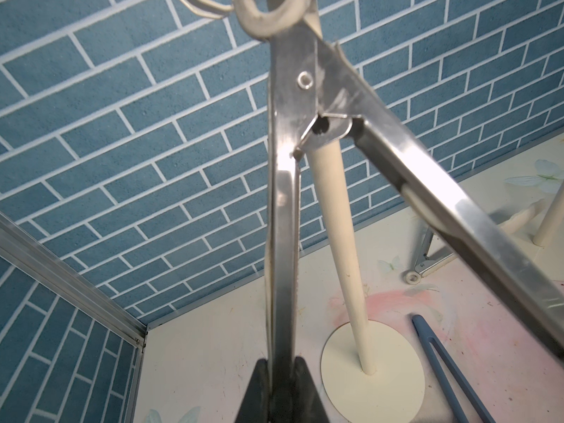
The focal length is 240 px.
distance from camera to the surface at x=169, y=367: 443 millimetres.
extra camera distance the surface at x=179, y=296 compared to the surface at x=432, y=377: 224 millimetres.
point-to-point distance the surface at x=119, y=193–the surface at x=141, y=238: 92 millimetres.
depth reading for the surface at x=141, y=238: 447 millimetres.
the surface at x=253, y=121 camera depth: 387 millimetres.
